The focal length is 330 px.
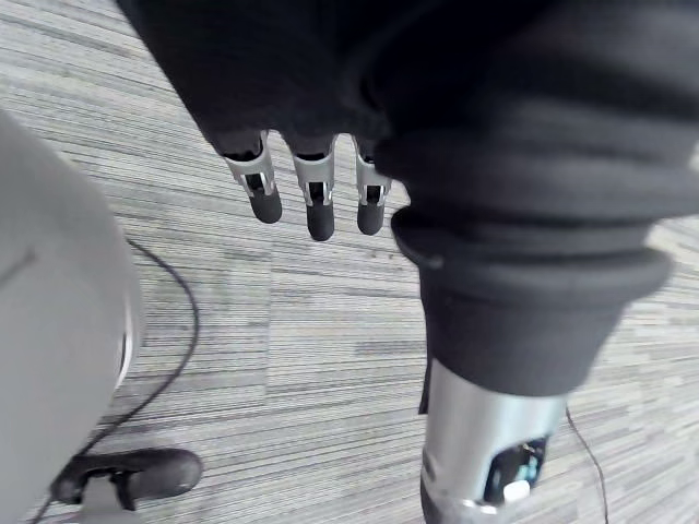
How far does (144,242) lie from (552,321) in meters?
0.594

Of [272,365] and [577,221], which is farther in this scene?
[272,365]

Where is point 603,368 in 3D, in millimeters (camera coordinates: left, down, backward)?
(-861, 329, -1173)

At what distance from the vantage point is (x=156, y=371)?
51.6 cm

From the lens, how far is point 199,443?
53.6cm

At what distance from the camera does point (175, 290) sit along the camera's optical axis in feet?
1.769

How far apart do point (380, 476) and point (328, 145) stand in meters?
0.737

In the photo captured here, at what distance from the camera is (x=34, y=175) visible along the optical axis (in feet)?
0.532

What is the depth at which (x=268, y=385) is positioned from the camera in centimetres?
59.8

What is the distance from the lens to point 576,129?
2.05 inches

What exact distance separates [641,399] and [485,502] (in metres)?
1.669

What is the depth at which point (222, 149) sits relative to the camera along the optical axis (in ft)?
0.393

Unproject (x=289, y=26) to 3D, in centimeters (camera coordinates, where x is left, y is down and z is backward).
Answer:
(1.3, -4.7, -6.4)

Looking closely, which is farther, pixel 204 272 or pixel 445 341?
pixel 204 272

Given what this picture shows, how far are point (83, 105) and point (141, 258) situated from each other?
0.803 feet

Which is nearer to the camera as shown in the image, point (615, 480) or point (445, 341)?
point (445, 341)

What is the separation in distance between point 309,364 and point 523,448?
586 millimetres

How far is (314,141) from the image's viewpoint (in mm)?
112

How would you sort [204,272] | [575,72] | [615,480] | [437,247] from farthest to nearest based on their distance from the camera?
1. [615,480]
2. [204,272]
3. [437,247]
4. [575,72]

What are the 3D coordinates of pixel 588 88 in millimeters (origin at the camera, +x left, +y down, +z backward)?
(-34, -27, -49)

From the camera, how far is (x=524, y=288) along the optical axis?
0.063m

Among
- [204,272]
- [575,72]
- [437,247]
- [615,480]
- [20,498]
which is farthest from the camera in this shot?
[615,480]

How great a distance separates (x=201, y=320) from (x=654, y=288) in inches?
23.03
